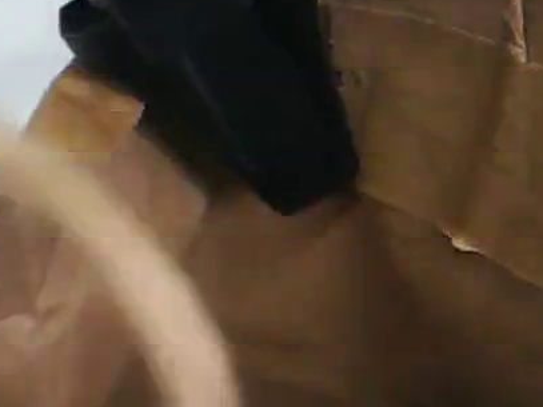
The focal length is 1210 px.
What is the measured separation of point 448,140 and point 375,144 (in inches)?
0.66

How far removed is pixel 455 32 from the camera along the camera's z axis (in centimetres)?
28.3

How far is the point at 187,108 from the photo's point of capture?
247 mm

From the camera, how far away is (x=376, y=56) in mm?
289

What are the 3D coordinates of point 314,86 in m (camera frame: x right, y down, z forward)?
(0.009, -0.024, 0.257)

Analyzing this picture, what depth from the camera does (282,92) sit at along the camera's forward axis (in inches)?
9.90

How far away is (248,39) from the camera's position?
24.0 centimetres

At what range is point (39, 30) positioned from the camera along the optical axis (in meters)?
0.763

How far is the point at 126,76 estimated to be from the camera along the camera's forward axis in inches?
9.48

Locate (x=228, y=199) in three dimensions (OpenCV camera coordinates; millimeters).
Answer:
(-9, -1, 272)

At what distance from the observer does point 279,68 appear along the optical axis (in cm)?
24.8

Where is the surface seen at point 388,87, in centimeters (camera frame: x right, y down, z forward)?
(2.7, -2.7, 28.9)

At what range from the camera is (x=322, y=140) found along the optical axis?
26.5 centimetres
